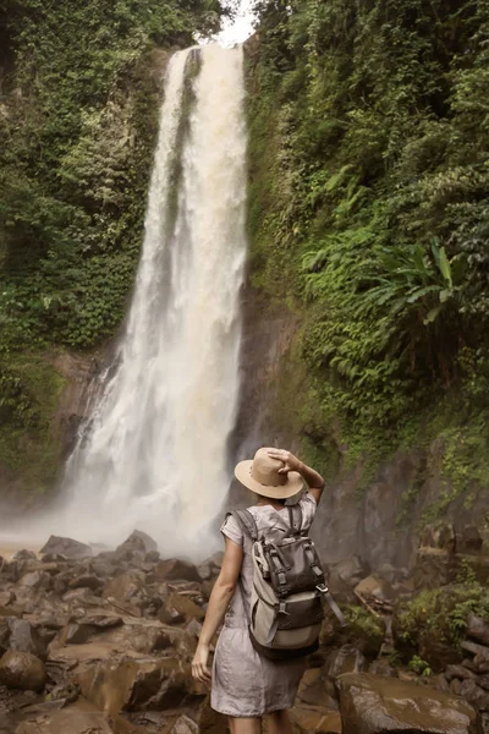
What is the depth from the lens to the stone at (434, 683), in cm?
470.9
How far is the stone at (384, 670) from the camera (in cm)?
507.8
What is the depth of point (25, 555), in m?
9.070
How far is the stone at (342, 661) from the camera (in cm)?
508.6
